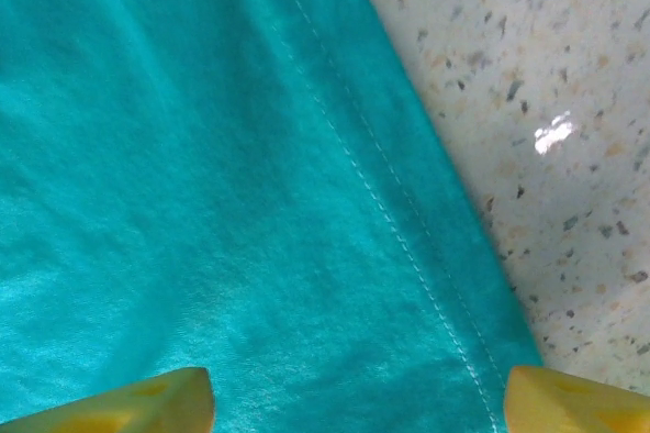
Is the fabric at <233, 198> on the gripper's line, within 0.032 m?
no
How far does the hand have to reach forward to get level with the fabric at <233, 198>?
That'd be 2.1 cm.
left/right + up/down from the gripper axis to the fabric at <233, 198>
The gripper should go 2.8 cm left and 3.6 cm up.
